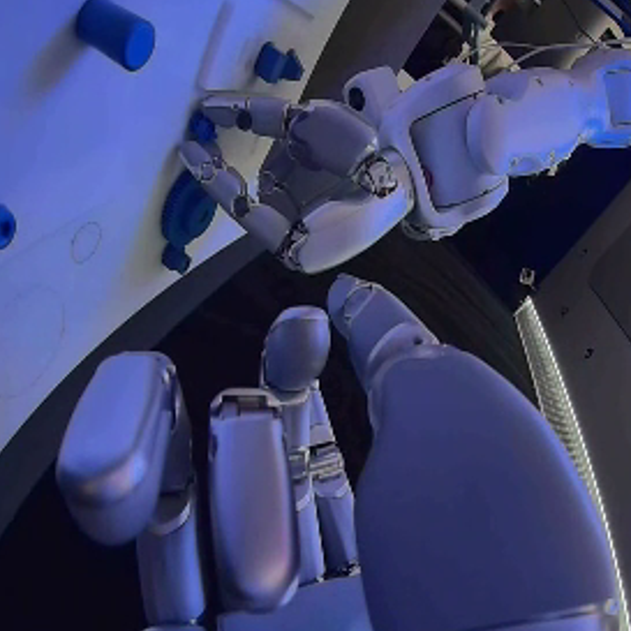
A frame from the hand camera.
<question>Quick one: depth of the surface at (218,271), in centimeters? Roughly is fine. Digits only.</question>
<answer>44</answer>
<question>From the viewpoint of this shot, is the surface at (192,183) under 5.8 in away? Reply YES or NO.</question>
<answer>NO</answer>
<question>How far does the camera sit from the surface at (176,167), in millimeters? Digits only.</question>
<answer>229</answer>
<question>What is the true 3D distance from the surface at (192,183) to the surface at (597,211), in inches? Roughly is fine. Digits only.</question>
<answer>137</answer>
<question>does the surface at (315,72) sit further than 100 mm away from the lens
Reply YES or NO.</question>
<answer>YES</answer>
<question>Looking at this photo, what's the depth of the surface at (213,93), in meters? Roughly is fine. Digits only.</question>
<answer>0.21</answer>
